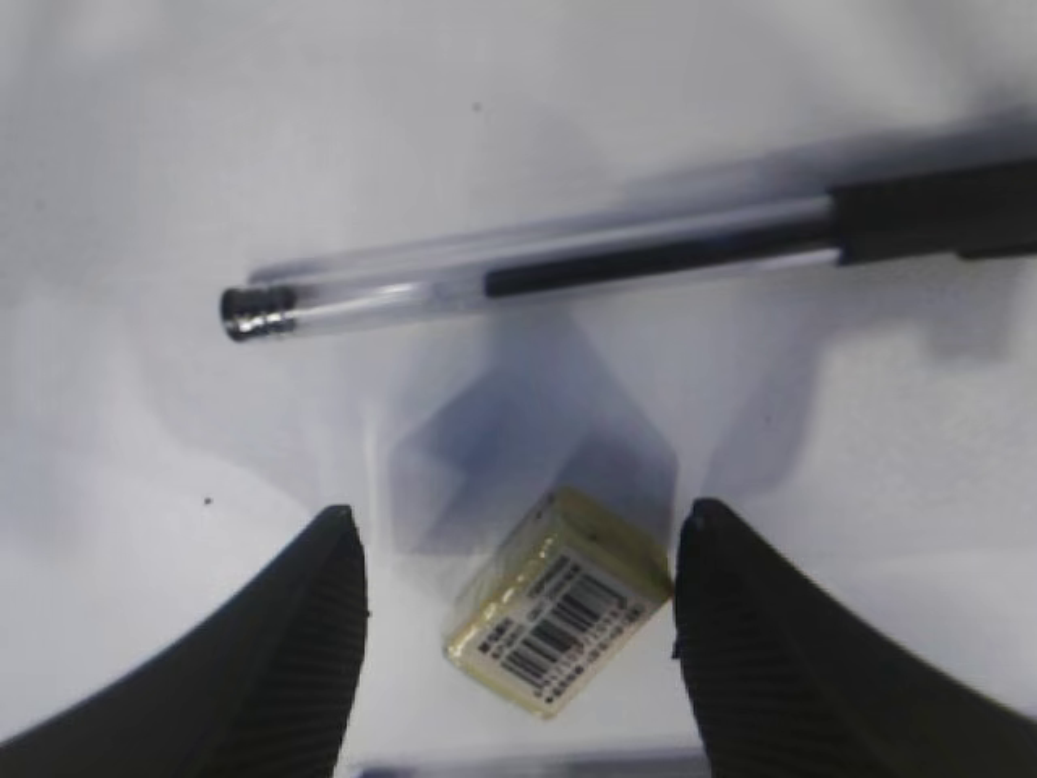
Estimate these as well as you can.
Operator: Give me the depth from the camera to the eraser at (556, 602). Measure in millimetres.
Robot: Depth: 119 mm.
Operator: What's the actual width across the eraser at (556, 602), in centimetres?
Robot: Something like 2.4 cm.
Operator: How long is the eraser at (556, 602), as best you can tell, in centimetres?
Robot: Roughly 3.5 cm at its longest.
